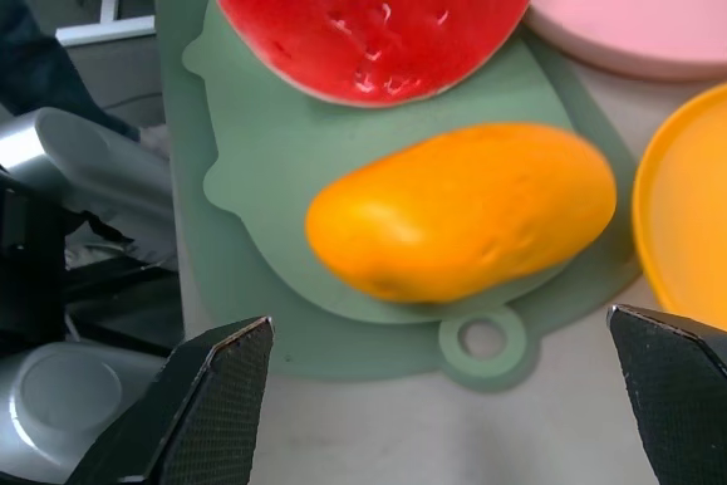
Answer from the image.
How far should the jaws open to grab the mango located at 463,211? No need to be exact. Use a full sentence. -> A grasp on the mango located at 463,211 requires a jaw opening of about 6 centimetres.
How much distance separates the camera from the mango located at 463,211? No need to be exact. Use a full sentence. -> Seen from the camera, the mango located at 463,211 lies at a depth of 16 centimetres.
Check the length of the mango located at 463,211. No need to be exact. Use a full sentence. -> From one end to the other, the mango located at 463,211 is roughly 11 centimetres.
